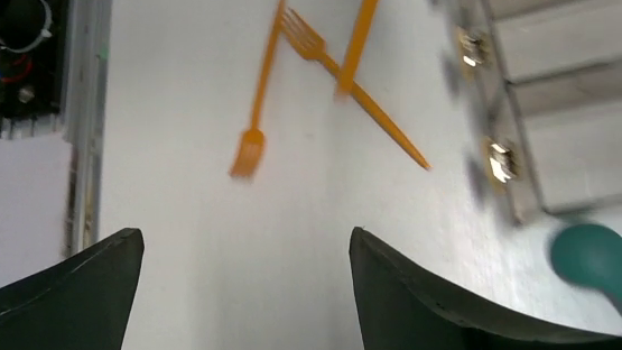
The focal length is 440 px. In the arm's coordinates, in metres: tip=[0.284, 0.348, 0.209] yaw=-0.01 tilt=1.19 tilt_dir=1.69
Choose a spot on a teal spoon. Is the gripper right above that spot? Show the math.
Teal spoon: pixel (585, 251)
Spot straight below the gripper: (333, 282)
Gap right in the image ~ 0.161 m
Gap up in the image ~ 0.014 m
Image right, in the arm's axes = (cos(yaw), sin(yaw)) = (cos(-0.01), sin(-0.01)) = (1.000, -0.010)
Image up, in the arm's axes = (-sin(yaw), cos(yaw)) = (0.010, 1.000)
Move = gap right * image right + gap up * image up = 0.161 * (1.000, -0.010) + 0.014 * (0.010, 1.000) = (0.161, 0.012) m
Goal = tip + move = (0.284, 0.348) + (0.161, 0.012) = (0.445, 0.360) m
Length of the move = sqrt(0.161**2 + 0.012**2) = 0.161 m
Lined up (within 0.02 m)? 0.161 >= 0.02, so no
